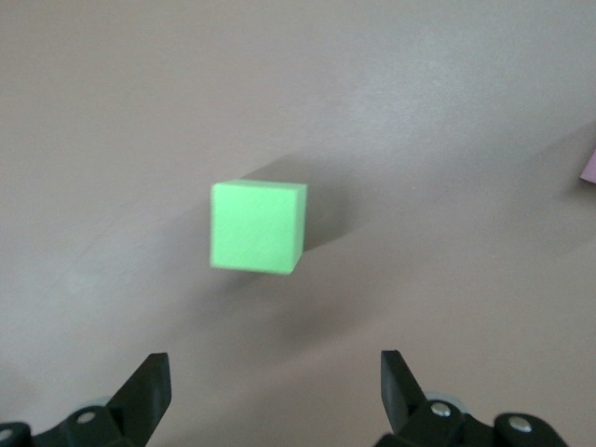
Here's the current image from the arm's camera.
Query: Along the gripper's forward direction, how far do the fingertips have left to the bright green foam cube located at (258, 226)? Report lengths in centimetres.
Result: 9.9 cm
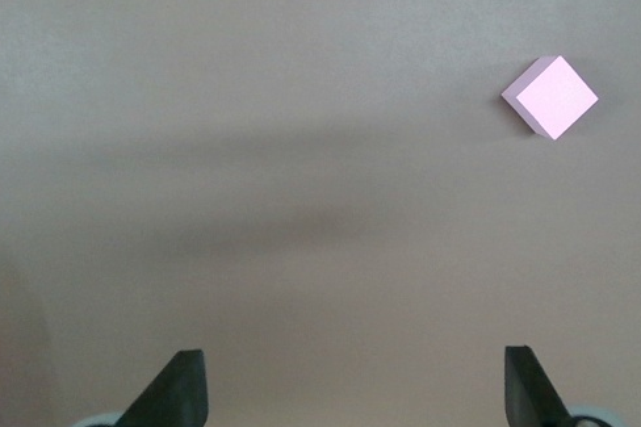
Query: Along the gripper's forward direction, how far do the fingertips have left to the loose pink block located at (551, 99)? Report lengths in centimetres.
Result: 34.8 cm
